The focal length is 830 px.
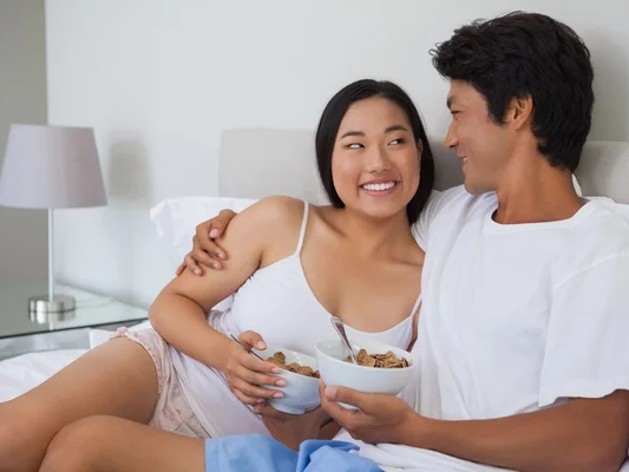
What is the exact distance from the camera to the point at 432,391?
1.45 m

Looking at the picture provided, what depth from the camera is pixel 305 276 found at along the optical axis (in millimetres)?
1678

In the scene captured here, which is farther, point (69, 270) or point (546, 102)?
point (69, 270)

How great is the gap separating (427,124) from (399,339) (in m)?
0.65

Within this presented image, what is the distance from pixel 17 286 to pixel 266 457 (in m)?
2.57

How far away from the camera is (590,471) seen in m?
1.23

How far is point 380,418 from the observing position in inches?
49.6

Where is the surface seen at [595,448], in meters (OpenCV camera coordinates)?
(0.41, 0.31, 1.22)

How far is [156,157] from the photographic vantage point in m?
3.03

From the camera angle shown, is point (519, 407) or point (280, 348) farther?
point (280, 348)

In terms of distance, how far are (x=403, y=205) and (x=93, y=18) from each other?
215cm

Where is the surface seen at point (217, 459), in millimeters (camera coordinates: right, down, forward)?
(-141, 325, 1215)

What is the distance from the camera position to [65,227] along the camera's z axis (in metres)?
3.70

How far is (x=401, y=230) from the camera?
1752 mm

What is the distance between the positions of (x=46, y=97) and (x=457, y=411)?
9.43 ft

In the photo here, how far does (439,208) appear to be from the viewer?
1730 mm

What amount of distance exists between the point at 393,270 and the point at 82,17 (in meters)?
2.29

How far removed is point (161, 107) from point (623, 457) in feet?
7.12

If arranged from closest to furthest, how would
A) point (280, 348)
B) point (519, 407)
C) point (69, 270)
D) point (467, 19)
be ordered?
point (519, 407)
point (280, 348)
point (467, 19)
point (69, 270)

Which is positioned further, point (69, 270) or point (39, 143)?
point (69, 270)

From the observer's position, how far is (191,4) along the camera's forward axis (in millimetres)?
2810

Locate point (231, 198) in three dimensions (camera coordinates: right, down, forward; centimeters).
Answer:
(-21, -9, 213)

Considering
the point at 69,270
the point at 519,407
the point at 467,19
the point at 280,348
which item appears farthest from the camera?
the point at 69,270
